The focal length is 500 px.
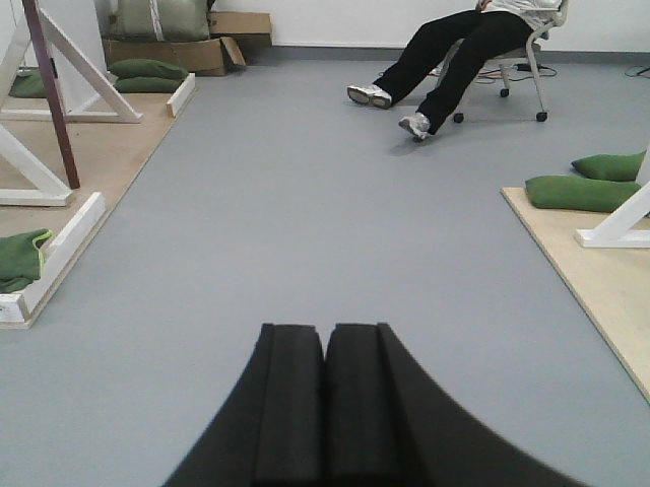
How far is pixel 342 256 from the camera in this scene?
1.693 metres

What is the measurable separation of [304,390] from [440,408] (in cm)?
2.9

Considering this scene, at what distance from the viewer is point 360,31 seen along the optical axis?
156.73 inches

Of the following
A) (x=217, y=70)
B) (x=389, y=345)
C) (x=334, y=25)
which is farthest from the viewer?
(x=334, y=25)

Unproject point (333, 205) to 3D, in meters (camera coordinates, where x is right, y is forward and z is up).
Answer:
(0.035, 1.998, 0.085)

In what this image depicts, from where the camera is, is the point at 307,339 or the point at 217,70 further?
the point at 217,70

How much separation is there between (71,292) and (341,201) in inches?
40.20

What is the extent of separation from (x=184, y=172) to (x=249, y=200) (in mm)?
398

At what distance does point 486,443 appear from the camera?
0.297 ft

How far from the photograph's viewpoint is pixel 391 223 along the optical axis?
1884mm

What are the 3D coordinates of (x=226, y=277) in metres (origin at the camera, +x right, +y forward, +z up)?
(-0.306, 1.574, -0.159)

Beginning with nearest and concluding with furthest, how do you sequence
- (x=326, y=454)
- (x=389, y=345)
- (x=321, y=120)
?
(x=326, y=454) → (x=389, y=345) → (x=321, y=120)

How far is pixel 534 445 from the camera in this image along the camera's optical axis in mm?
1086

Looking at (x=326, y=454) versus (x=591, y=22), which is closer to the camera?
(x=326, y=454)

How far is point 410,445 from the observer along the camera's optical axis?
91 mm

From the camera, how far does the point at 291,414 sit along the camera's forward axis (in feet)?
0.338

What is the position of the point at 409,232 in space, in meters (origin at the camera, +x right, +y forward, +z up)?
(0.309, 1.830, -0.022)

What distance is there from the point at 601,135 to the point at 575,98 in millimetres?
684

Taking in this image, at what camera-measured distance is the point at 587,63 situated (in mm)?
4124

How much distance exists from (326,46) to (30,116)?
2230mm

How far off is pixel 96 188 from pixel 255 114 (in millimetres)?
1118

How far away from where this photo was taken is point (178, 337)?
4.412 feet

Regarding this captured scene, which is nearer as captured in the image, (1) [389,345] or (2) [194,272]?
(1) [389,345]
